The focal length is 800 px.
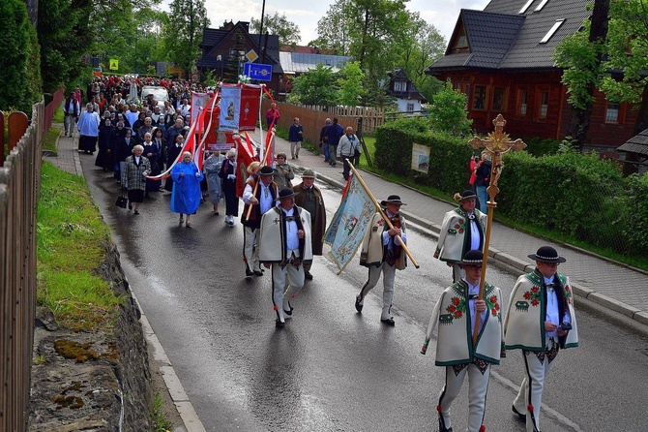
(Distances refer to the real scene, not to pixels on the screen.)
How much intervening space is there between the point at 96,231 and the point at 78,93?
2524 centimetres

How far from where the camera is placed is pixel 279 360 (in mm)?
9867

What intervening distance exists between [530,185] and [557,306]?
12.0 m

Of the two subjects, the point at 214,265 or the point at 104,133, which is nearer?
the point at 214,265

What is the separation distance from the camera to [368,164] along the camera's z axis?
100 ft

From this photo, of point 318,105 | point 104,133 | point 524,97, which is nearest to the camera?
point 104,133

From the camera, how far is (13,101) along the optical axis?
1731 centimetres

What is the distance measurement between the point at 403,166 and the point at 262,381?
19.0 metres

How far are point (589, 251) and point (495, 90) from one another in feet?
75.5

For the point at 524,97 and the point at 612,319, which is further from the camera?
the point at 524,97

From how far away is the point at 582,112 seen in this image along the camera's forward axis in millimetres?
23062

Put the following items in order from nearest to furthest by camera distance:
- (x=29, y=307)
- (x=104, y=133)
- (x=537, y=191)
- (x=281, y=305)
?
(x=29, y=307)
(x=281, y=305)
(x=537, y=191)
(x=104, y=133)

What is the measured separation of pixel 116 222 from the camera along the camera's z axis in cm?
1783

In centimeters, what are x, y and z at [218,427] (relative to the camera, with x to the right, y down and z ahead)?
(-105, 209, 791)

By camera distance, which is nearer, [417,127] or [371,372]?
[371,372]

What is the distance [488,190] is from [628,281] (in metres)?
9.00

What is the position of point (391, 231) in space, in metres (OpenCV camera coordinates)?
(0.92, 0.22, 10.99)

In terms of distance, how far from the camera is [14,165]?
153 inches

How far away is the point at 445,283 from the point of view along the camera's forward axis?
1427 cm

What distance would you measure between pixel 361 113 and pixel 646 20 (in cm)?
2211

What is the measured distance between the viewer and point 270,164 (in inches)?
660

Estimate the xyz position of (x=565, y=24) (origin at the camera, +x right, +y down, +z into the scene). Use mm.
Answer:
(11070, -8763, 36750)

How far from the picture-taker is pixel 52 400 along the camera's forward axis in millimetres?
5441
